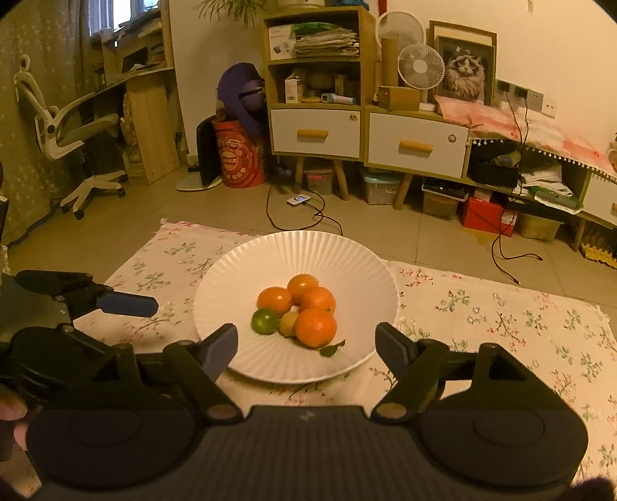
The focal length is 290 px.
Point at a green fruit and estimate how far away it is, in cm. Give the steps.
Location: (264, 322)
Edge pixels: (251, 318), (278, 324)
Size in pixels = √((278 - 251)² + (324 - 318)²) = 28 px
Actual size ≈ 2.7 cm
Depth = focal length · actual size / size in pixels = 290 · 2.7 / 28 = 28.0 cm
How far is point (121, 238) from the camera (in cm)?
112.7
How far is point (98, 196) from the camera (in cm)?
154.8
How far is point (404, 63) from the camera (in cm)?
84.6
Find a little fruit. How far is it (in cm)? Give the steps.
Location: (275, 298)
Edge pixels: (259, 294), (291, 305)
Size in pixels = √((291 - 259)² + (305 - 294)²) = 34 px
Actual size ≈ 3.6 cm
Depth = focal length · actual size / size in pixels = 290 · 3.6 / 34 = 30.7 cm
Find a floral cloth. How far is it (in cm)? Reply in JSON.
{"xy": [545, 322], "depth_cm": 26.8}
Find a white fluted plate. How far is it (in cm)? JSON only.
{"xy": [361, 282], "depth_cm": 31.9}
